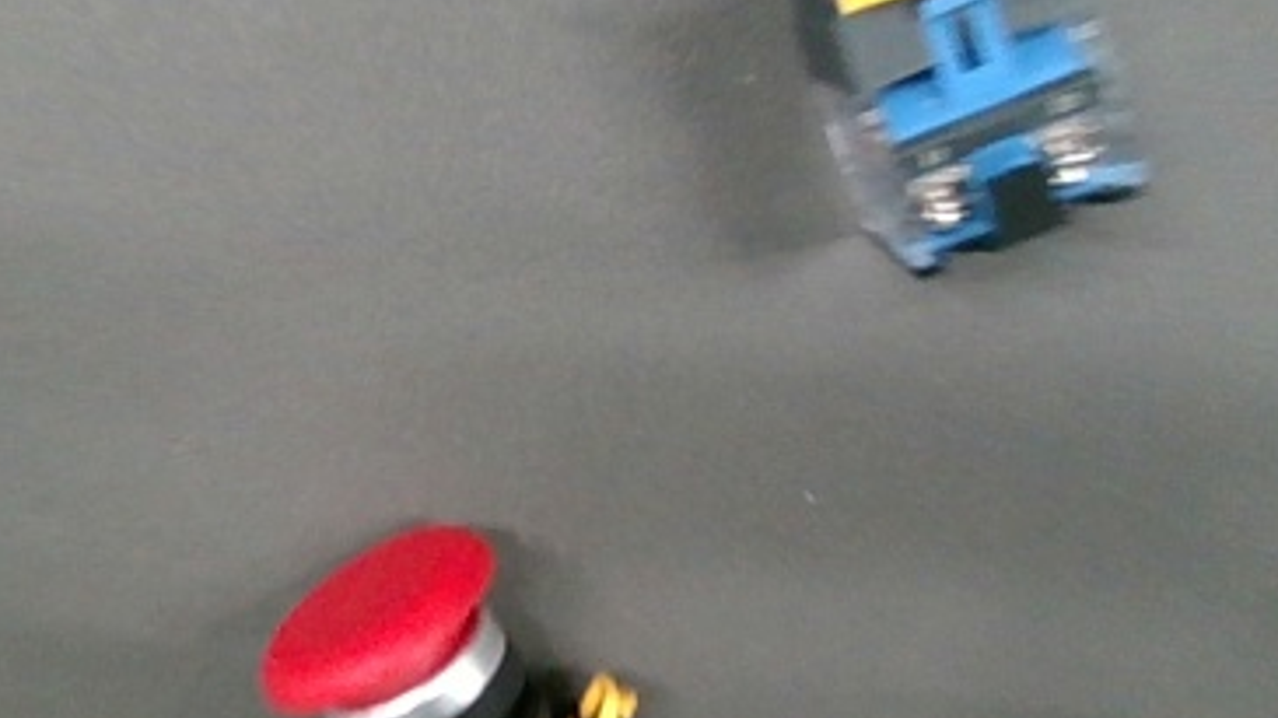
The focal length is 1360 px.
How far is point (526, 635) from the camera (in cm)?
22.2
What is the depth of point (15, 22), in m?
0.197
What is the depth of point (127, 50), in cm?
19.8
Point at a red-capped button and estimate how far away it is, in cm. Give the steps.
Location: (379, 625)
Edges: (263, 682), (495, 566)
Size in pixels = √((495 - 263)² + (682 - 566)²) = 259 px
Actual size ≈ 3.7 cm
Distance from the camera = focal length × actual size / size in pixels = 1360 × 3.7 / 259 = 19.4 cm
